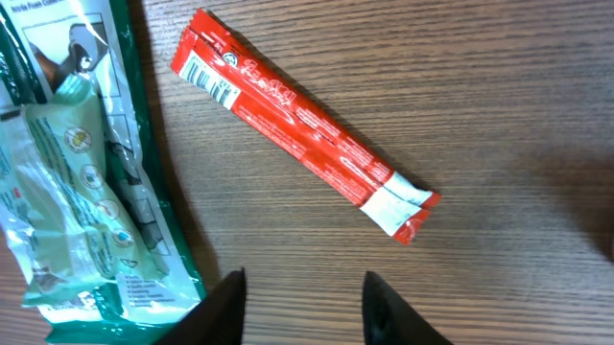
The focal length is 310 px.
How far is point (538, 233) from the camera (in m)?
0.160
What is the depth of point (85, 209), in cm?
16.2
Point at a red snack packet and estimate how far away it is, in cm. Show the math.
Location: (214, 62)
Edge pixels: (183, 36), (424, 220)
Size in the image = √((424 − 183)² + (220 − 36)²) = 303 px
Actual size ≈ 15.2 cm
Distance from the camera = focal length × actual size / size in the image = 310 × 15.2 / 303 = 15.6 cm
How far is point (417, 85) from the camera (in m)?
0.146
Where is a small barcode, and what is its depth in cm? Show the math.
Location: (197, 72)
Edge pixels: (185, 63), (236, 98)
Size in the image = √((236 − 185)² + (98 − 63)²) = 62 px
Actual size ≈ 3.2 cm
Distance from the camera = focal length × actual size / size in the image = 310 × 3.2 / 62 = 16.0 cm
